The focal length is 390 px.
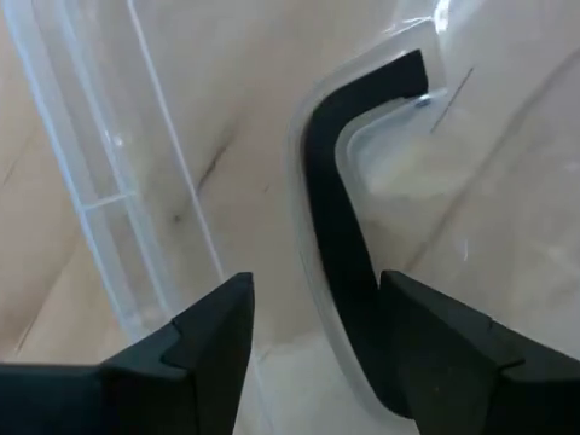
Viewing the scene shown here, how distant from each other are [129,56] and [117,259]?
0.189 ft

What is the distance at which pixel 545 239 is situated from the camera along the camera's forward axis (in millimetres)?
113

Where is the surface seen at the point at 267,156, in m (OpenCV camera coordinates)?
(-0.006, -0.017, 0.109)

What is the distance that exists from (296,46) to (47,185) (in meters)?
0.081

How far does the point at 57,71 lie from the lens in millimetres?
106

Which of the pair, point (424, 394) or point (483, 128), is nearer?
point (424, 394)

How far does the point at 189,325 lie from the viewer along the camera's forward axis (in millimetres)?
70

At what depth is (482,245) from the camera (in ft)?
0.372

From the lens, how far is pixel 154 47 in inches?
4.12

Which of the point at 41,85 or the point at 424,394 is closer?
the point at 424,394

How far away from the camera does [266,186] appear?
11.1 centimetres

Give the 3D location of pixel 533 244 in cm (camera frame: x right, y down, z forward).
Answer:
(7.0, 0.8, 11.4)

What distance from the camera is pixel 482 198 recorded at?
111mm

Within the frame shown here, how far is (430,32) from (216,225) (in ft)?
0.256

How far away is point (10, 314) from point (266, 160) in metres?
0.092

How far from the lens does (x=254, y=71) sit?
0.106 meters

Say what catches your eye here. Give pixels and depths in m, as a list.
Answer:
- black handle (335,218): 0.112 m

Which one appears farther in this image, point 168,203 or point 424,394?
point 168,203
